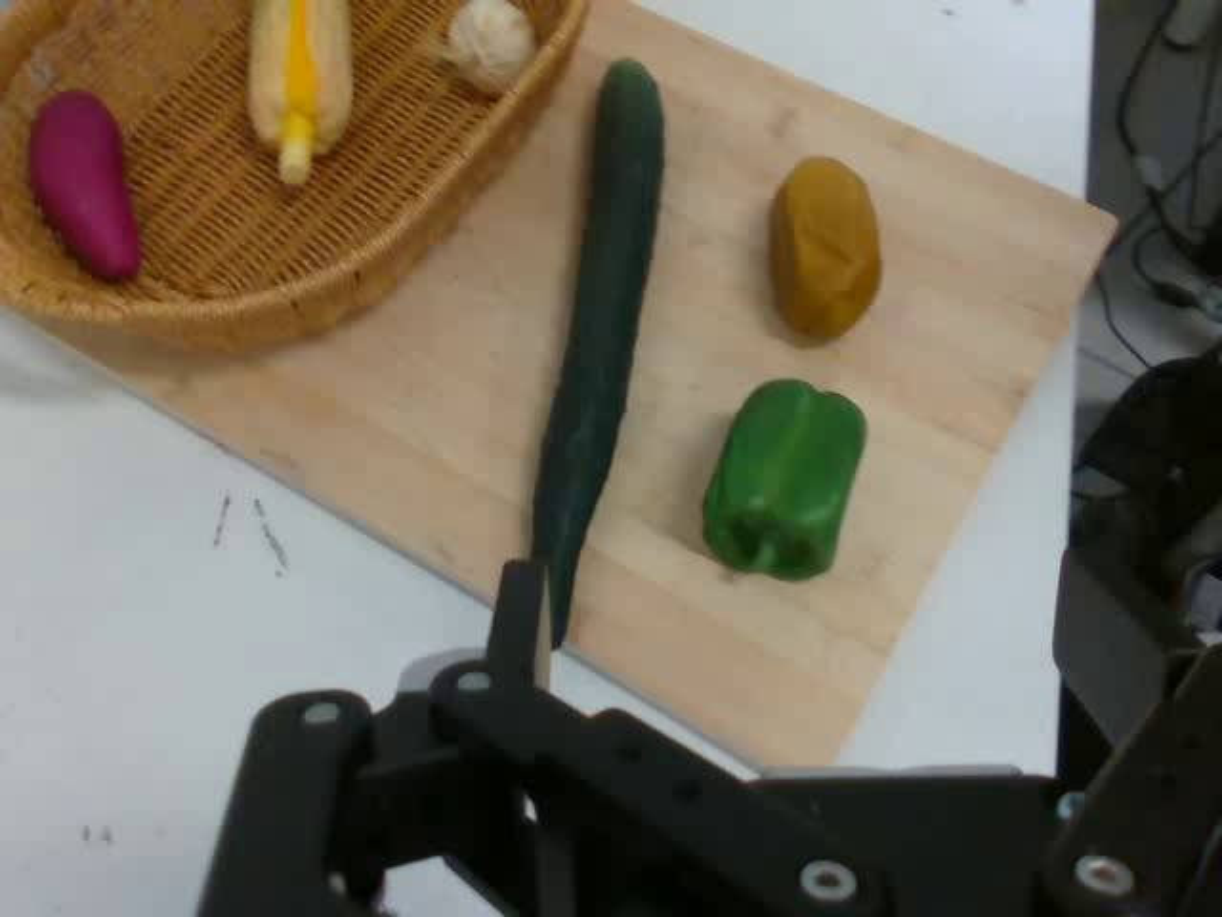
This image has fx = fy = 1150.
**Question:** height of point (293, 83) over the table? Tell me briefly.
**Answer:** Relative to the table, the height of point (293, 83) is 7.1 cm.

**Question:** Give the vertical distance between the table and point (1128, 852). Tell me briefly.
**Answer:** Point (1128, 852) is 43.5 cm above the table.

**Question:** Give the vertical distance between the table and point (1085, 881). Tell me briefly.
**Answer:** Relative to the table, the height of point (1085, 881) is 43.8 cm.

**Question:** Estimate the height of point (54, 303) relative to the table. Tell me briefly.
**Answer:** Relative to the table, the height of point (54, 303) is 11.5 cm.

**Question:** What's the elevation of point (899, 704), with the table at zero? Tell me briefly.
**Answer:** Point (899, 704) is 0.0 cm above the table.

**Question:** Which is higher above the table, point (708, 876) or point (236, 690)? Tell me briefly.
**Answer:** The one that's higher is point (708, 876).

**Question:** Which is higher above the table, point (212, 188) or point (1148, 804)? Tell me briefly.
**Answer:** Of point (212, 188) and point (1148, 804), point (1148, 804) is higher.

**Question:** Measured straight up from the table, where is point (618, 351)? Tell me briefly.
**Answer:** Measured up from the table, point (618, 351) is at 4.1 cm.

